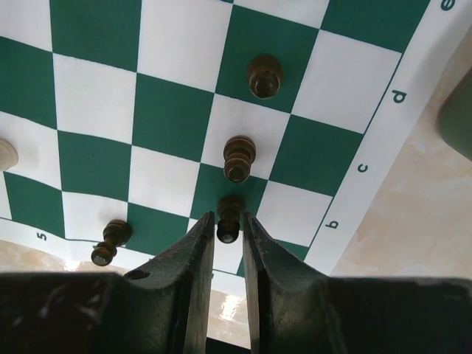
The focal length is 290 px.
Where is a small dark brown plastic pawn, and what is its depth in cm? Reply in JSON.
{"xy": [116, 232], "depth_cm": 16.9}
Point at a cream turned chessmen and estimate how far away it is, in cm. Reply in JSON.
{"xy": [9, 156], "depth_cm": 15.3}
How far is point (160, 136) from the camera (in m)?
0.147
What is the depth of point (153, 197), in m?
0.165
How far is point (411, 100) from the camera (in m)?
0.129
